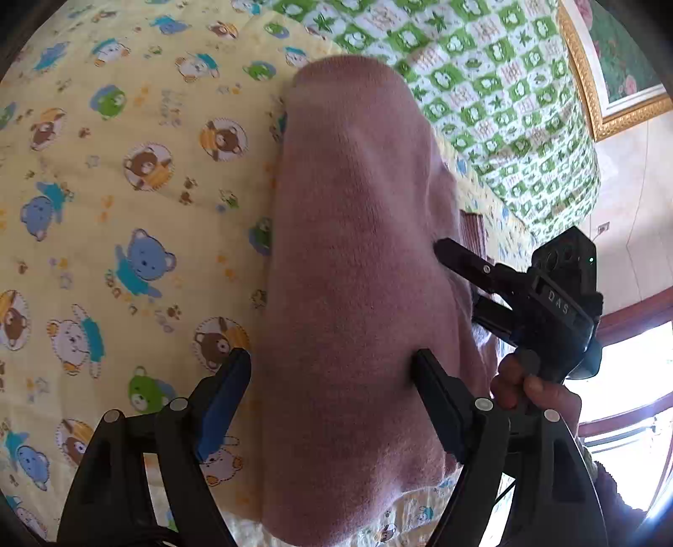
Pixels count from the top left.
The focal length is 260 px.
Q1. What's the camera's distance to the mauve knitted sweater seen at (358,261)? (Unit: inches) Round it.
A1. 4 inches.

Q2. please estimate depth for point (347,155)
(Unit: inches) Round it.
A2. 4 inches.

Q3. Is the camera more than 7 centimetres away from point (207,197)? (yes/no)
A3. Yes

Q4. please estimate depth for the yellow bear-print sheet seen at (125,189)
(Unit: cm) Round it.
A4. About 10 centimetres from the camera.

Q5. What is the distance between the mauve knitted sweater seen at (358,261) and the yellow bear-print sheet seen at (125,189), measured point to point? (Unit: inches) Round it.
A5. It's about 5 inches.

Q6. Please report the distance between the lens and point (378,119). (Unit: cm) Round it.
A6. The camera is 13 centimetres from point (378,119).

